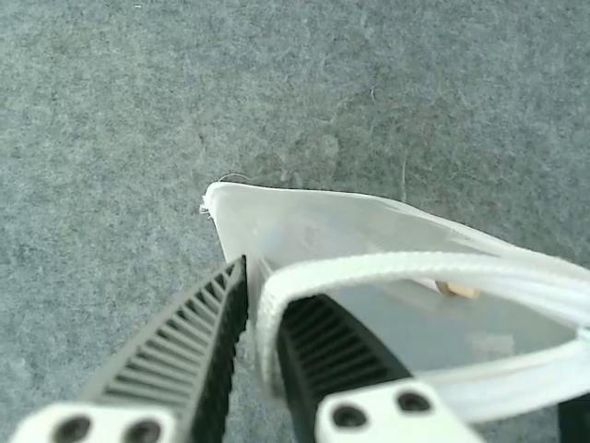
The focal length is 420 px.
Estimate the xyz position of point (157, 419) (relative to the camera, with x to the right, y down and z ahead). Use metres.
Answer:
(-0.024, 0.034, 0.073)

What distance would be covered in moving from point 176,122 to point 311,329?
0.224 metres

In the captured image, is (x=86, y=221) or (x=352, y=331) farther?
(x=86, y=221)

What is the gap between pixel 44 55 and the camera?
11.07 inches

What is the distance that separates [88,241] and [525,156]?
31.4cm

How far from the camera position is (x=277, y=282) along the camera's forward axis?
0.112 meters

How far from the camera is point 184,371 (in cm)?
8.9

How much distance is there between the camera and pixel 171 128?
0.940 feet

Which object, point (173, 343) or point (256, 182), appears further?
point (256, 182)

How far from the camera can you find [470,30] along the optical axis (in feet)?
1.013

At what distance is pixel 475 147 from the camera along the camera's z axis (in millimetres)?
304

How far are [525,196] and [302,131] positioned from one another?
17.0 cm

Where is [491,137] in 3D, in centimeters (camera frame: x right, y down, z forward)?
(14.5, -6.5, 30.6)

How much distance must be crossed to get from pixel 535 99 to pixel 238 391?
301mm

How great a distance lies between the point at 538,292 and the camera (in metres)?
0.137

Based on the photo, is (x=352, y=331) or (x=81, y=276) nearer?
(x=352, y=331)

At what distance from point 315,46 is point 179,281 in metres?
0.191

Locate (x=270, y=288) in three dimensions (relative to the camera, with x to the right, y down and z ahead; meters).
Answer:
(-0.006, 0.017, 0.112)

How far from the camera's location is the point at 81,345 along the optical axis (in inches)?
10.83

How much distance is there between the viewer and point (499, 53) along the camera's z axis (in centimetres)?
31.0

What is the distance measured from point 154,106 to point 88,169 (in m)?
0.061
